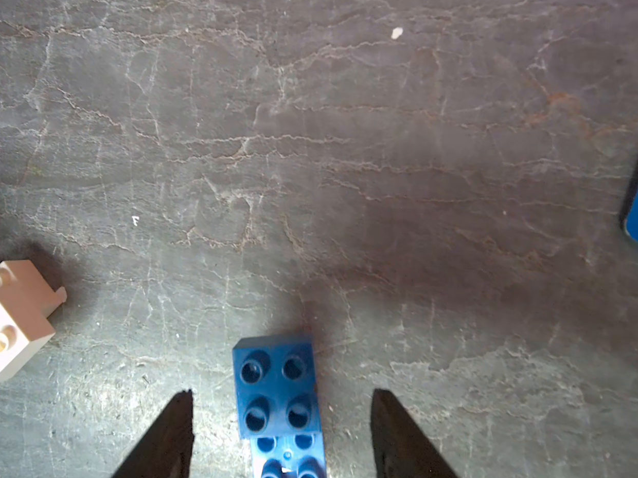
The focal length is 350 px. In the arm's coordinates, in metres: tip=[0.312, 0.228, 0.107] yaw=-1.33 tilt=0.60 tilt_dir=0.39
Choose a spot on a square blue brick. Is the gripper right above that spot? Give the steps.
Square blue brick: at (271, 360)
Going straight down, the gripper lands at: (288, 375)
Error right in the image: about -0.007 m
Error up in the image: about 0.005 m
Image right, in the arm's axes = (cos(yaw), sin(yaw)) = (cos(-1.33), sin(-1.33)) = (0.238, -0.971)
Image up, in the arm's axes = (-sin(yaw), cos(yaw)) = (0.971, 0.238)
Move = error right * image right + error up * image up = -0.007 * (0.238, -0.971) + 0.005 * (0.971, 0.238) = (0.003, 0.008) m
New position = tip + move = (0.312, 0.228) + (0.003, 0.008) = (0.315, 0.236) m
Distance to move = sqrt(0.003^2 + 0.008^2) = 0.009 m
Lined up (within 0.02 m)? 0.009 < 0.02, so yes
